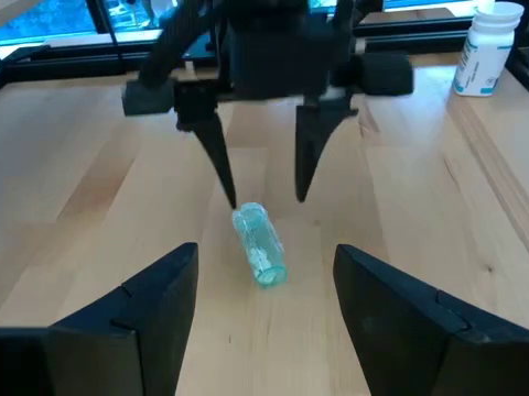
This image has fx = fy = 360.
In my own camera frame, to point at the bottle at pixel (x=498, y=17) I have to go up.
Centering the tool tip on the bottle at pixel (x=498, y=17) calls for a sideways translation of 10 inches to the right.
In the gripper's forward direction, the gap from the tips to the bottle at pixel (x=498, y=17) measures 11 inches.
